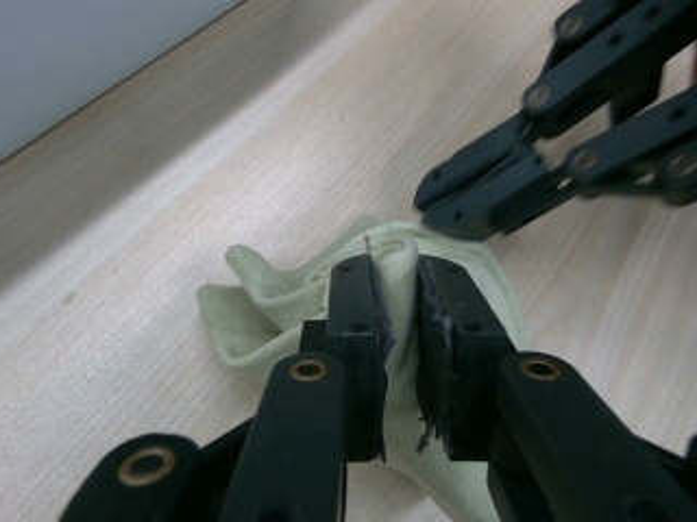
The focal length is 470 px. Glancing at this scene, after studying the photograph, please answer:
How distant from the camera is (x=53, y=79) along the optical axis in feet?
0.43

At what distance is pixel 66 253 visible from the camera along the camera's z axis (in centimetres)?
14.2

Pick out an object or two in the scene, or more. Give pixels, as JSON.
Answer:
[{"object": "cloth", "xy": [271, 312]}]

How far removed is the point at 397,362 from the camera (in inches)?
3.88

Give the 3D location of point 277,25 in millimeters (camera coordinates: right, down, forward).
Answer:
(-28, -95, 189)

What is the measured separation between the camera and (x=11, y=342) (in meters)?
0.13

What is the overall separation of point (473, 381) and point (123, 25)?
137 mm

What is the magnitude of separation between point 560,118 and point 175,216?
0.12m

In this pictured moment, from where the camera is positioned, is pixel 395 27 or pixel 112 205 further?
pixel 395 27

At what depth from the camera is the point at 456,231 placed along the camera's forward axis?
14.4 centimetres

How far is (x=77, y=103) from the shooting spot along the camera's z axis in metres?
0.15

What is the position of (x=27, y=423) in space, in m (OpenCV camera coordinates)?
(-0.085, 0.043, 0.126)

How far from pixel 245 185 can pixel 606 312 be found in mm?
143

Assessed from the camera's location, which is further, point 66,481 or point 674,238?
point 674,238

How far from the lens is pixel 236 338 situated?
140mm

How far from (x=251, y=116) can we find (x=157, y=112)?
32mm

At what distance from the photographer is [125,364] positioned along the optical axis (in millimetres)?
136
